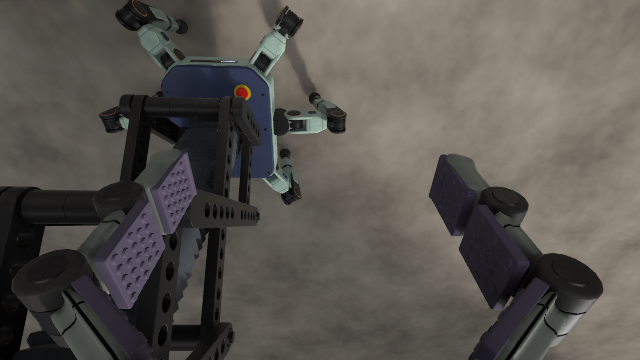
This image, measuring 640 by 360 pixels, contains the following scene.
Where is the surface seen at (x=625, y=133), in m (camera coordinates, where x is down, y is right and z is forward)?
(-0.196, 1.289, 1.331)

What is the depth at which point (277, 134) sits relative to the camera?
1.008 metres

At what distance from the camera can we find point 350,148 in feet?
4.428

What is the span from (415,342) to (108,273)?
8.370ft

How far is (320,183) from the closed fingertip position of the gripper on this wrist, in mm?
1311

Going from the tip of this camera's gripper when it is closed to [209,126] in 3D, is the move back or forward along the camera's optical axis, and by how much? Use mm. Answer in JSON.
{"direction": "forward", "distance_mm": 716}

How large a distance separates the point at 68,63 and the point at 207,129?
0.731 m

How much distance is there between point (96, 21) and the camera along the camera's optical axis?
105.9cm

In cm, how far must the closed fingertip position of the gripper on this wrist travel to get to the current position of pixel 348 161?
125.5

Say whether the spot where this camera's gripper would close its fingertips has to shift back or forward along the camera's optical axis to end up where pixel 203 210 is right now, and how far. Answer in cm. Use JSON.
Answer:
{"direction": "forward", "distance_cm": 29.7}

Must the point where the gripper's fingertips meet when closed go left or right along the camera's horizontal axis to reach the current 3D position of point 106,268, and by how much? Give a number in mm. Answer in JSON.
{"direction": "left", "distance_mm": 54}

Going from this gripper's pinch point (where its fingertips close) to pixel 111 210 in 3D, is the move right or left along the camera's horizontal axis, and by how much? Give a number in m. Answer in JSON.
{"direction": "left", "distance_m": 0.063}

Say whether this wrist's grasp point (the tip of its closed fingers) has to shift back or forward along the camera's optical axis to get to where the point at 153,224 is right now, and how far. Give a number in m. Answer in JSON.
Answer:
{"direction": "back", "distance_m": 0.034}

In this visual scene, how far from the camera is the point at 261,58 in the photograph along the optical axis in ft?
2.919

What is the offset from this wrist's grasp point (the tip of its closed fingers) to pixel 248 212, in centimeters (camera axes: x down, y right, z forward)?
(8.2, -17.2, 62.9)

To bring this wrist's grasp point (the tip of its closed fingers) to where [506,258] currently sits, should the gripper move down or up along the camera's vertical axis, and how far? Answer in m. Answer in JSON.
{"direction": "down", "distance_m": 0.026}

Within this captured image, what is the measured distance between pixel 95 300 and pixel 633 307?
2.984 meters

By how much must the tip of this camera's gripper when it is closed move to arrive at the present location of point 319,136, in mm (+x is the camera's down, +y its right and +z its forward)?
(-178, 0, 1175)

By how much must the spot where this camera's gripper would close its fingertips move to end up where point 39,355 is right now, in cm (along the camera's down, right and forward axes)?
(20.2, -31.5, 21.7)

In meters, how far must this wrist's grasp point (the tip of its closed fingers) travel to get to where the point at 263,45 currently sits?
0.829
